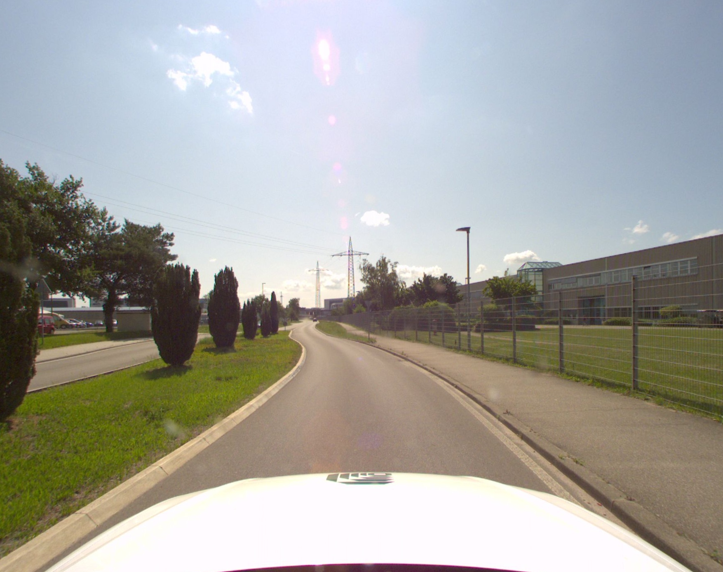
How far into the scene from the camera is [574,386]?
26.7ft

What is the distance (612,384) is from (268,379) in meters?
7.61

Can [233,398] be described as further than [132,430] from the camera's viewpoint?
Yes

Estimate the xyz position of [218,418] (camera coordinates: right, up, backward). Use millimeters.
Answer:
(-2123, -1947, -5742)

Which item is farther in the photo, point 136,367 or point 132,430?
point 136,367

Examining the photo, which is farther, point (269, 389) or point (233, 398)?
point (269, 389)

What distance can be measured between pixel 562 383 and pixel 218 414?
277 inches

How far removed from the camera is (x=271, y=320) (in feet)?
110

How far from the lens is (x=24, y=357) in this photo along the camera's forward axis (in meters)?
5.41

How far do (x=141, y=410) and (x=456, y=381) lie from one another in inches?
264

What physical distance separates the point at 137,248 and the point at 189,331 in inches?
1088

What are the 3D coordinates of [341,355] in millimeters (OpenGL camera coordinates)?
(-931, -3108, -17585)

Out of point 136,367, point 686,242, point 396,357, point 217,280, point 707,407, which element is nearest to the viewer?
point 707,407

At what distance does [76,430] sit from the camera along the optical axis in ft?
17.2

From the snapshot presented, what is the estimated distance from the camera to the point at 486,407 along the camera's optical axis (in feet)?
22.1

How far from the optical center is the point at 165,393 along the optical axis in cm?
792

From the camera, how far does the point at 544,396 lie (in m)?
7.21

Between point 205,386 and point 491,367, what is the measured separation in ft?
25.5

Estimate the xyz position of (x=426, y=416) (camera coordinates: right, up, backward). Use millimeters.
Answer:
(1031, -2052, -6215)

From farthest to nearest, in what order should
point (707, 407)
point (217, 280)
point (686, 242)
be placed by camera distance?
point (686, 242) > point (217, 280) > point (707, 407)

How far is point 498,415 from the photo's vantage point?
618cm

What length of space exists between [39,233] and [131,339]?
30.1ft

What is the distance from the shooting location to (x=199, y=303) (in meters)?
13.2
